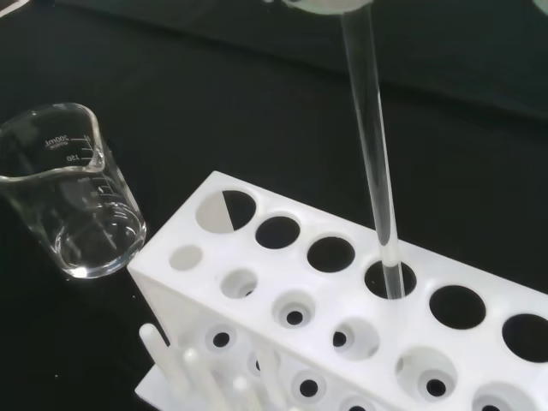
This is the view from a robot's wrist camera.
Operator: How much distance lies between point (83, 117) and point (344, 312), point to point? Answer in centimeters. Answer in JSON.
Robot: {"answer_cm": 20.8}
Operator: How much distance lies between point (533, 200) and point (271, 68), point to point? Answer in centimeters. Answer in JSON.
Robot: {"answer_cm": 26.3}
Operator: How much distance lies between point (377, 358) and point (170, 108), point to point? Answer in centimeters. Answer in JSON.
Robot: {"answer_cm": 34.2}
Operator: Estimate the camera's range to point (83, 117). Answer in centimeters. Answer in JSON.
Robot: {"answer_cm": 32.6}
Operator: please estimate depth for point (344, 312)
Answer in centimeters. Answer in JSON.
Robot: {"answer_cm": 21.9}
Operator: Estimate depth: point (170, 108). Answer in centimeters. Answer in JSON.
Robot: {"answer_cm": 48.0}
